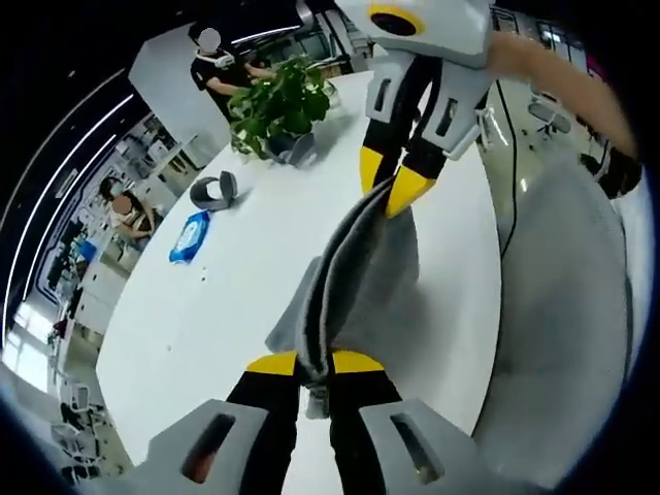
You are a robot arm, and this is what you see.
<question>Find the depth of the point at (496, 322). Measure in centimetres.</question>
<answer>21.8 cm.</answer>
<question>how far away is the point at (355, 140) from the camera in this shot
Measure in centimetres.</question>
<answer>58.7 cm.</answer>
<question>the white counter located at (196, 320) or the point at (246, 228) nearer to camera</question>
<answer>The white counter located at (196, 320).</answer>
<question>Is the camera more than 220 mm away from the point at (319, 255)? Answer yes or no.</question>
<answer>Yes.</answer>
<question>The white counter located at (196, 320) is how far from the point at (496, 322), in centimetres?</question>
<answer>55.8 cm.</answer>
